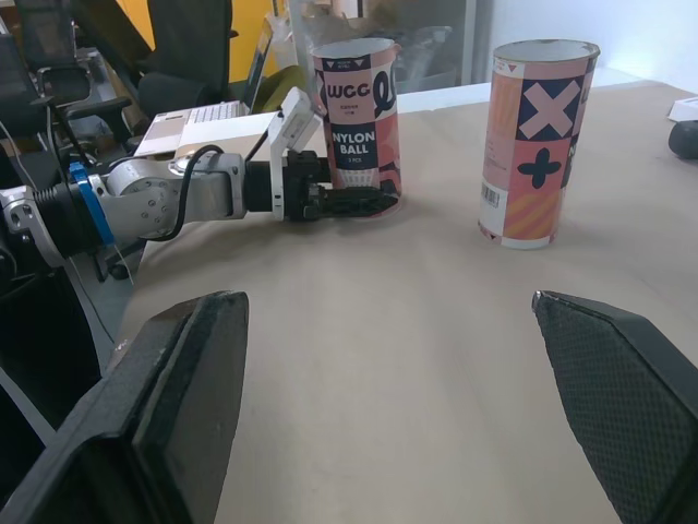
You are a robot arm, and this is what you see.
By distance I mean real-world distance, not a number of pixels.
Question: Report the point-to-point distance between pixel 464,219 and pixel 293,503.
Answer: 29.0 cm

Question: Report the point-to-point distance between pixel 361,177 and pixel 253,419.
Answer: 24.0 cm

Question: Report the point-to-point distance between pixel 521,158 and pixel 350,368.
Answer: 19.8 cm

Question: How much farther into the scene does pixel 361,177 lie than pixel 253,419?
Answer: 15.0 cm

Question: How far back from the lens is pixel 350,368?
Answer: 27.9 cm

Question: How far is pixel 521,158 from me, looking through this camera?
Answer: 31.8 cm

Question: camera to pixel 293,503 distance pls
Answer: 21.3 cm

